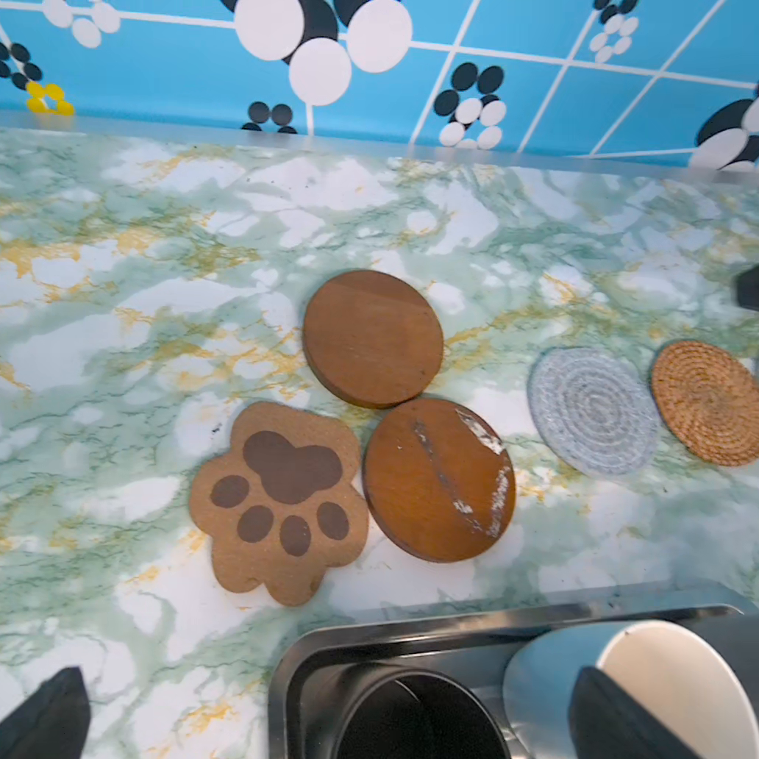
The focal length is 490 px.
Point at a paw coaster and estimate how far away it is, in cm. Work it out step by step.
Pixel: (281, 504)
Endpoints: (192, 481), (367, 526)
Apparent size = √((367 − 192)² + (526 − 481)²) = 181 px
Physical size ≈ 11.9 cm
Distance from the camera = focal length × physical size / apparent size = 490 × 11.9 / 181 = 32.2 cm
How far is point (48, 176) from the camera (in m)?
0.40
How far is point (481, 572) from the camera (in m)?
0.34
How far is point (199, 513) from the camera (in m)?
0.32
